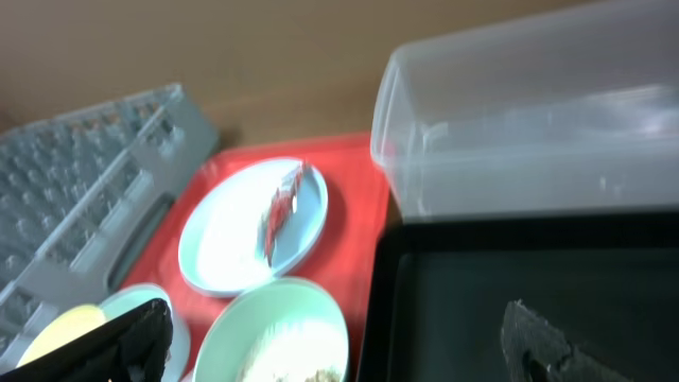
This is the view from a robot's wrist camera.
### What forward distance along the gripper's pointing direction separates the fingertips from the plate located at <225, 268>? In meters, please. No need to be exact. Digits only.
0.23

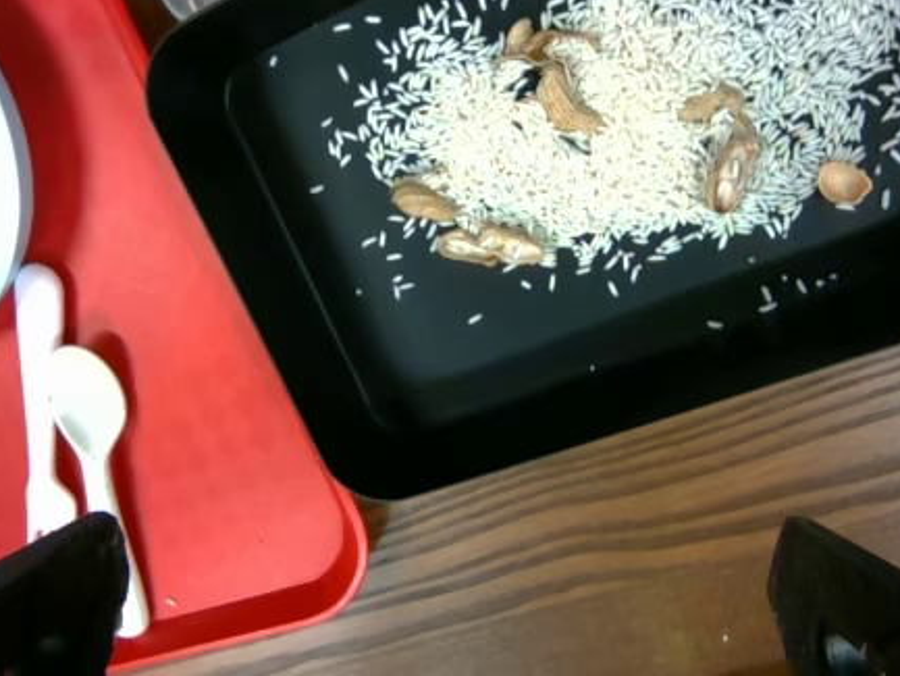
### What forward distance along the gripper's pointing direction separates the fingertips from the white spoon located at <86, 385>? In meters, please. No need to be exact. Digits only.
0.18

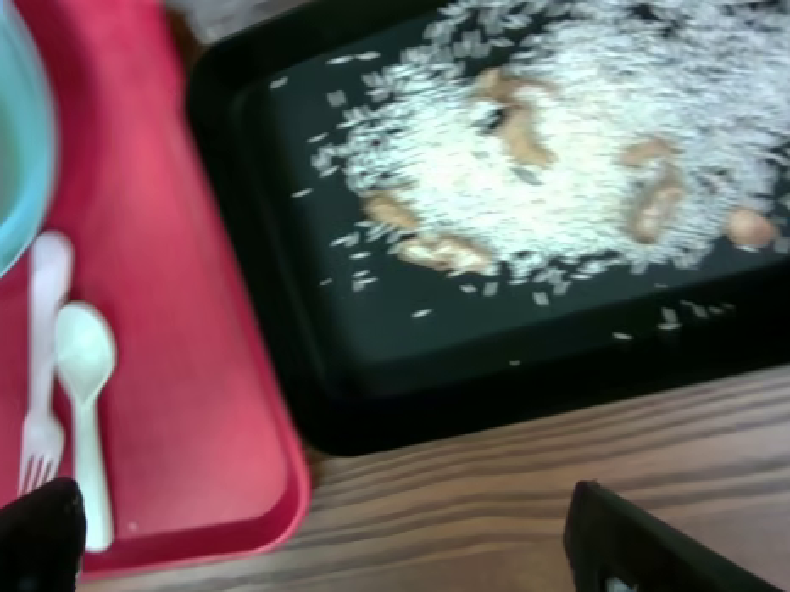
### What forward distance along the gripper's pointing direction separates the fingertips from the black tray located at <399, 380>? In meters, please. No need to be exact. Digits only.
0.17

